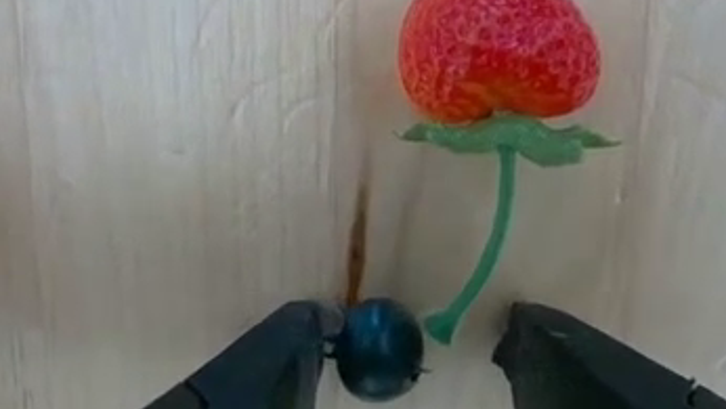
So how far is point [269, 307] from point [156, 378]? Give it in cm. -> It comes to 2.1 cm.
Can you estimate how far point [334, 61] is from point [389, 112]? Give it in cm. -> Just about 1.0 cm.
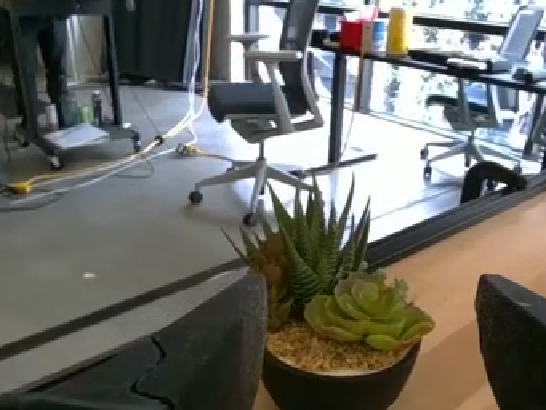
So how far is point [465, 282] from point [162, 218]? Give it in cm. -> It comes to 224.8 cm.
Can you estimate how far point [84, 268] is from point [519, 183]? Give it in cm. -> Just about 190.2 cm.
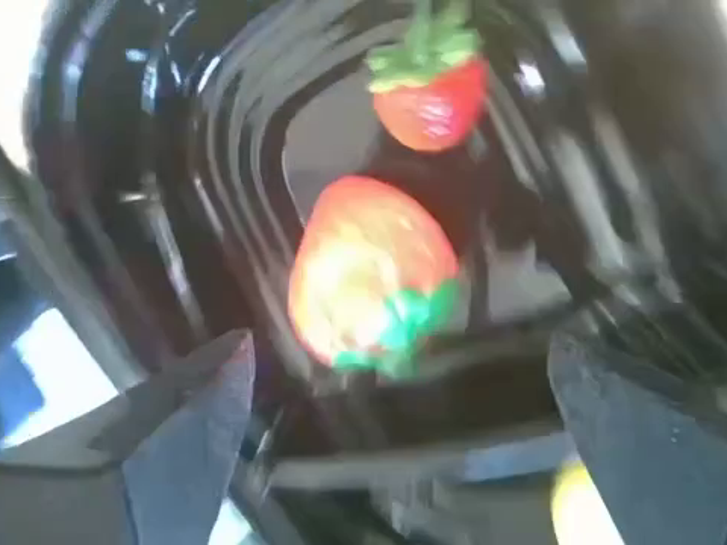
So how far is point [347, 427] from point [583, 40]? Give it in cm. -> It comes to 12.9 cm.
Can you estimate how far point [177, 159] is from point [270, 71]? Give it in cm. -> Just about 3.8 cm.
